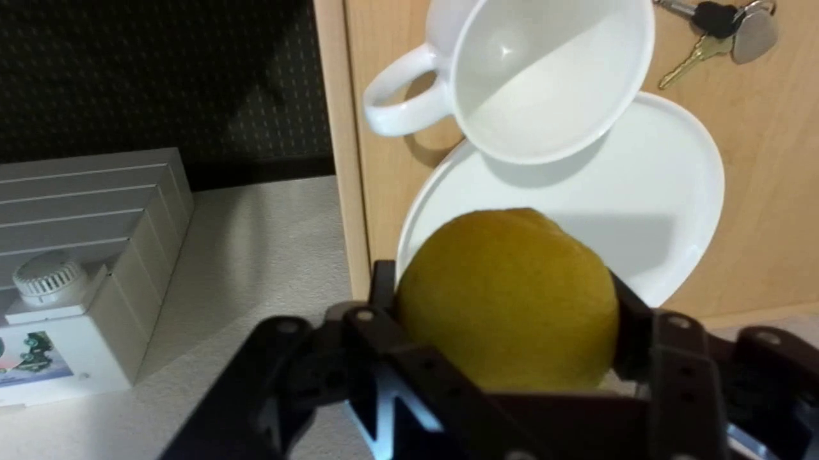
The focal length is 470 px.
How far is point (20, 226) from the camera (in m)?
0.673
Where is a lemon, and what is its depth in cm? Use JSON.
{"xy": [507, 298], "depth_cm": 12.6}
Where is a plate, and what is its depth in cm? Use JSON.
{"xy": [632, 192], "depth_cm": 37.3}
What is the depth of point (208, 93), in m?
1.001
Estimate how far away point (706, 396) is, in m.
0.089
